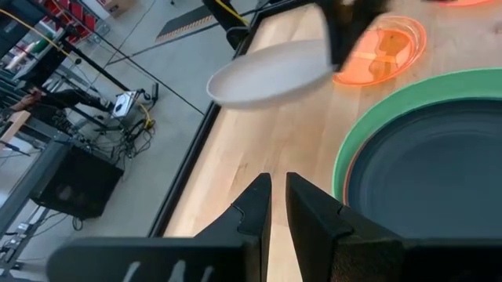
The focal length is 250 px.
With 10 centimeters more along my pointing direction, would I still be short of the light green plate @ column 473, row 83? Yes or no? yes
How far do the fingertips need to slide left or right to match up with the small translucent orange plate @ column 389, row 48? 21.6 centimeters to the right
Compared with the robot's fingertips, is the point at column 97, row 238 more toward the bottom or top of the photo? bottom
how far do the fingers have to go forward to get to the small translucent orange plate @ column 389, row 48 35.5 centimeters
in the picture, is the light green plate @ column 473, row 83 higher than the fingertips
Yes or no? yes
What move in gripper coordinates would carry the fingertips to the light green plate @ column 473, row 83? 23.0 centimeters to the right, 2.3 centimeters up and 18.5 centimeters forward
